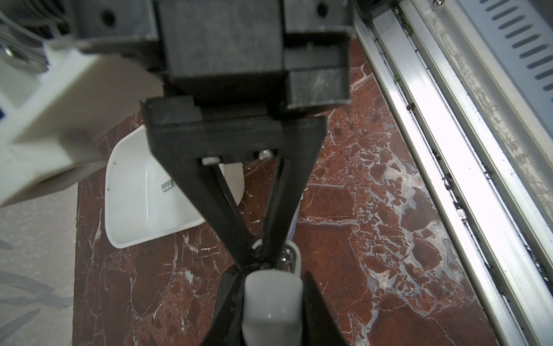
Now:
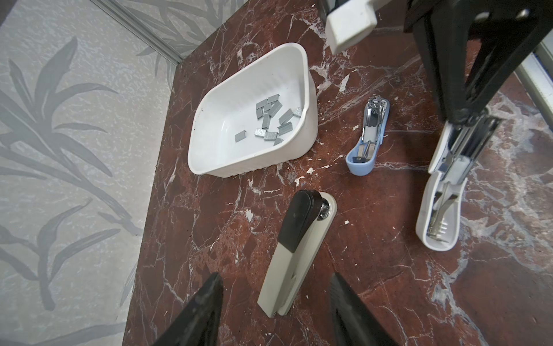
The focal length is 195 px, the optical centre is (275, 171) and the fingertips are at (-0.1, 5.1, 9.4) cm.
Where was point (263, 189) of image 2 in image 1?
[200, 247]
